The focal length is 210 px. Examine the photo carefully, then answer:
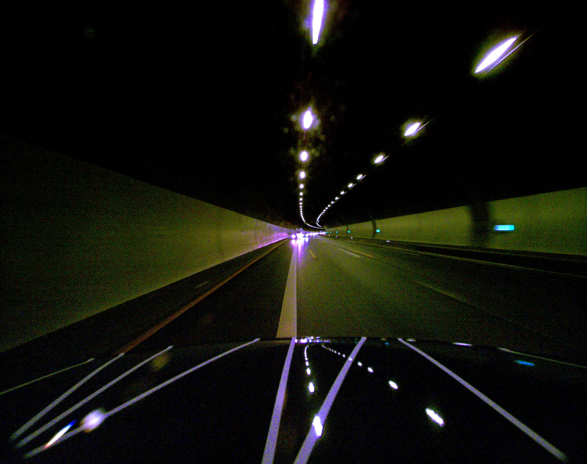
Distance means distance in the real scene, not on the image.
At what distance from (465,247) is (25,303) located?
67.2 feet

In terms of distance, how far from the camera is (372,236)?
34622mm

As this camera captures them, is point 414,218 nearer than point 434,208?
No

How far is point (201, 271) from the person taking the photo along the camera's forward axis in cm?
868

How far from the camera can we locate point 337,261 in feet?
38.4

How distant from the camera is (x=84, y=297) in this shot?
400cm

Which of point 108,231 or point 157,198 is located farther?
point 157,198

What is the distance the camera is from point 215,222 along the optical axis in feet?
35.0

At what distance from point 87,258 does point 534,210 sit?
1811 centimetres

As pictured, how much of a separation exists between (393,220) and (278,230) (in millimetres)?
22286

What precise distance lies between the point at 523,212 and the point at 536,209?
0.68 m

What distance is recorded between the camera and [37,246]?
11.1 feet

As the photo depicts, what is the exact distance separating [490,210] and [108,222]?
18.9m

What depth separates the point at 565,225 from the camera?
964cm

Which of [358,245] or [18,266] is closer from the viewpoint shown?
[18,266]

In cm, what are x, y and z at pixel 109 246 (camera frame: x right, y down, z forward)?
(-422, 27, 469)

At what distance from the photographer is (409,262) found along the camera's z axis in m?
11.0

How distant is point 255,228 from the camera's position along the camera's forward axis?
67.8 ft

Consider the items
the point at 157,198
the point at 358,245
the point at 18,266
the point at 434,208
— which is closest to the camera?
the point at 18,266

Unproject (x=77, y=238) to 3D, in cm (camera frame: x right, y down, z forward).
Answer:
(-424, 7, 402)

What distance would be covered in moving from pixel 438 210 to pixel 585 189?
9052mm

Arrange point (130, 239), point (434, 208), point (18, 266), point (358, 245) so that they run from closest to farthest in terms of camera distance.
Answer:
point (18, 266) < point (130, 239) < point (434, 208) < point (358, 245)

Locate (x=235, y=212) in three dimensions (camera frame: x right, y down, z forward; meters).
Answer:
(-3.85, -1.39, 13.45)
